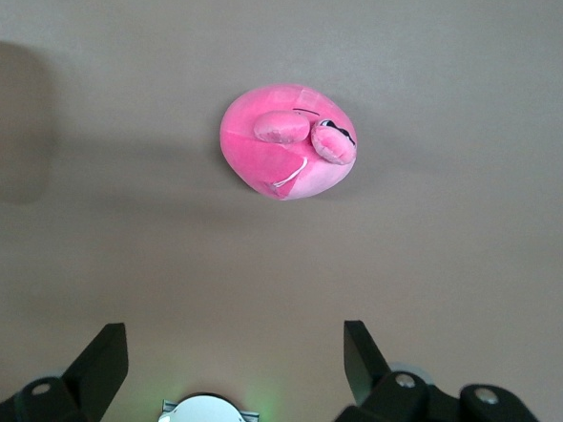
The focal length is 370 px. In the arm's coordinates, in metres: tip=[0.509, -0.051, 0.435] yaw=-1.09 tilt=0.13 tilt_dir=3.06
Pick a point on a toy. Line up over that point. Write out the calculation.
Toy: at (288, 140)
Going straight down, the gripper lands at: (265, 185)
Error right in the picture ≈ 0.028 m
Error up in the picture ≈ 0.062 m
Picture right, in the arm's axes = (cos(yaw), sin(yaw)) = (cos(-1.09), sin(-1.09)) = (0.462, -0.887)
Picture up, in the arm's axes = (-sin(yaw), cos(yaw)) = (0.887, 0.462)
Move = error right × picture right + error up × picture up = 0.028 × (0.462, -0.887) + 0.062 × (0.887, 0.462) = (0.068, 0.004) m
Goal = tip + move = (0.509, -0.051) + (0.068, 0.004) = (0.577, -0.047) m
Distance to move = √(0.068² + 0.004²) = 0.068 m
Lined up before the move (within 0.02 m)? 0.068 ≥ 0.02, so no
